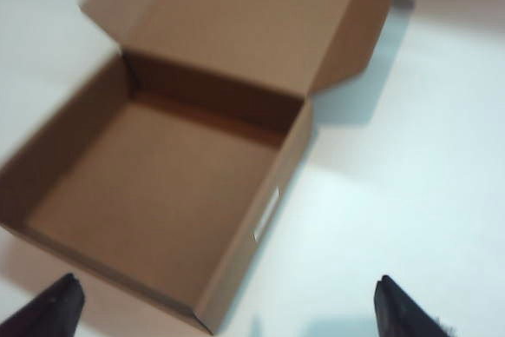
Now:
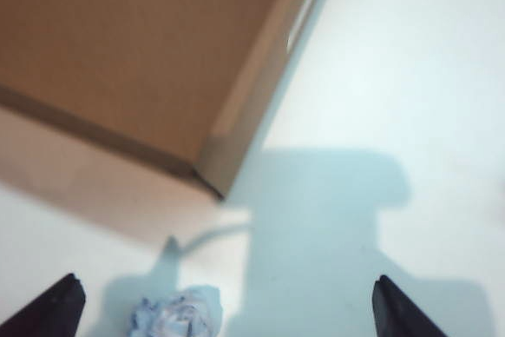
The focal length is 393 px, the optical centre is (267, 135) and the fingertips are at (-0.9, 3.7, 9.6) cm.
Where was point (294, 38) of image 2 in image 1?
[262, 231]
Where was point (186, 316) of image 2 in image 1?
out of view
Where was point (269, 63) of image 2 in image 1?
[240, 251]
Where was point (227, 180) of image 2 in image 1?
[216, 321]
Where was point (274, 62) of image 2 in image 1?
[246, 248]
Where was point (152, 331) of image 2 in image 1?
out of view
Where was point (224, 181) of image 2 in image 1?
[213, 321]
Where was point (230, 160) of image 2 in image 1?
[217, 308]
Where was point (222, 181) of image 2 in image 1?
[212, 321]
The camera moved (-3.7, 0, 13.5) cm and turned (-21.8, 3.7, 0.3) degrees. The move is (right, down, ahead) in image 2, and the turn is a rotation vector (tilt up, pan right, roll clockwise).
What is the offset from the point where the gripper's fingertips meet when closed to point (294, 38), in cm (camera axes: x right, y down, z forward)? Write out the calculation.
Same point in image 1: (262, 231)
Lens distortion: small
With the camera's turn undone = (262, 231) rotated by (21.8, -3.7, -0.3) degrees = (237, 79)
Shift in x = 237 - 294 = -57 px
Pixels from centre = 237 - 267 = -30 px
Depth = (focal length * move right - pixels from centre * move ahead) / shift = (393 * (-3.7) - (-30) * 13.5) / (-57) = (-1454.1 - (-405)) / (-57) = -1049.1 / (-57) = 18.4 cm
Right of the camera = (x - centre x) * depth / focal length = (294 - 267) * 18.4 / 393 = 1.3 cm
Down from the camera = (y - centre y) * depth / focal length = (38 - 135) * 18.4 / 393 = -4.5 cm
Offset = (right, down, depth) - fingertips = (1.3, -4.5, 18.4) - (-0.9, 3.7, 9.6) = (2.2, -8.2, 8.8) cm
Between the fingers? no
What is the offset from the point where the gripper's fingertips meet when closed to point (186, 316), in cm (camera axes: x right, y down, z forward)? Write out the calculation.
Same point in image 1: out of view, so can't triangulate
Depth ≈ 14.5 cm
Right of the camera = (x - centre x) * depth / focal length = (186 - 267) * 14.5 / 393 = -3.0 cm
Down from the camera = (y - centre y) * depth / focal length = (316 - 135) * 14.5 / 393 = 6.7 cm
Offset = (right, down, depth) - fingertips = (-3.0, 6.7, 14.5) - (-0.9, 3.7, 9.6) = (-2.1, 3.0, 4.9) cm
Between the fingers? no
